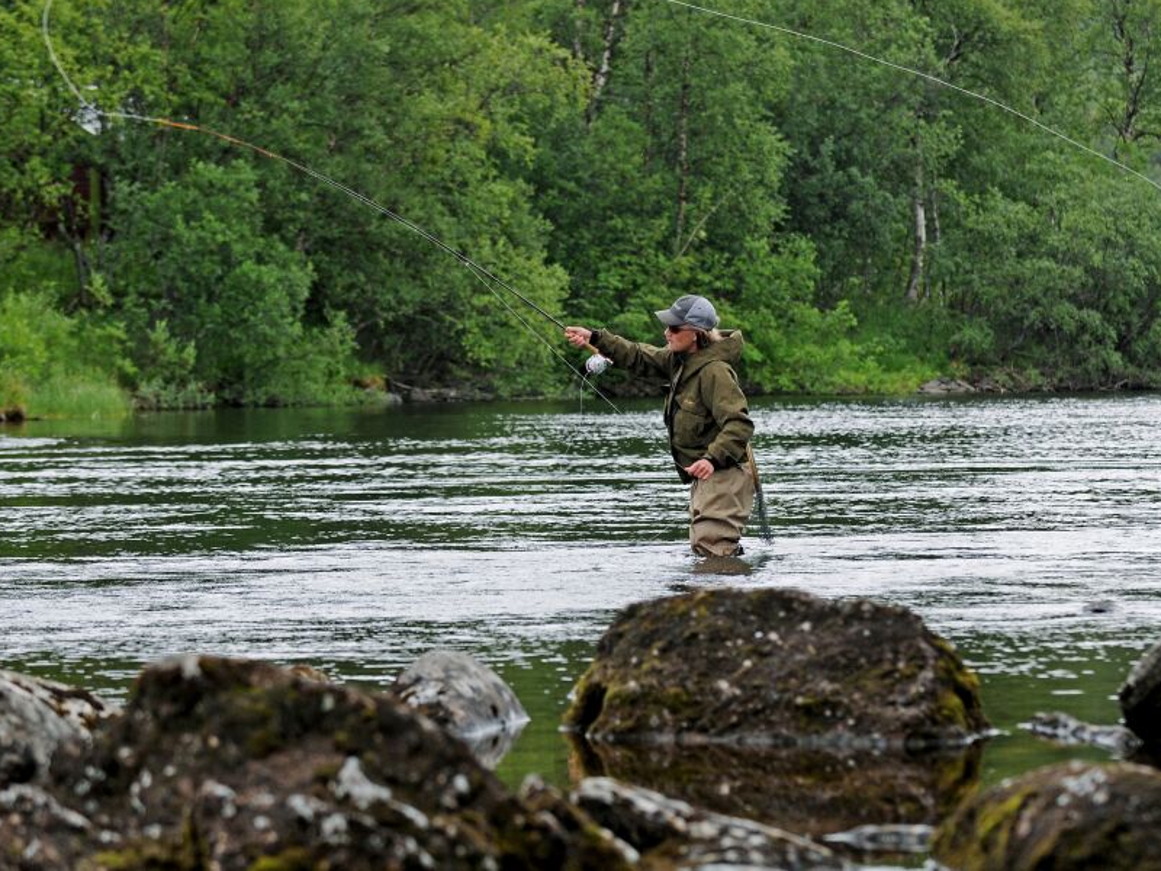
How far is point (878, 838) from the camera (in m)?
13.096
